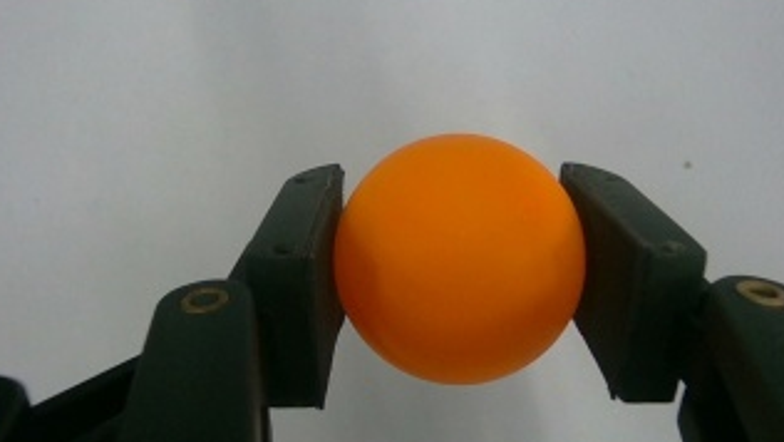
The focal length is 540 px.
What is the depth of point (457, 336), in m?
0.09
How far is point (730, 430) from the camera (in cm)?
6.6
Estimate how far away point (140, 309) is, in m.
0.19
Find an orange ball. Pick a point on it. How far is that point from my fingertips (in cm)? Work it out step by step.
Where the fingertips would meet: pixel (456, 252), depth ≈ 11.2 cm
Orange ball: pixel (460, 252), depth ≈ 8.6 cm
Ahead = object depth − fingertip depth = 8.6 − 11.2 = -2.6 cm
Right of the fingertips ≈ -0.1 cm
Down from the fingertips ≈ -0.2 cm
Straight-line distance = √(ahead² + right² + down²) = √((-2.6)² + (-0.1)² + (-0.2)²) = 2.6 cm
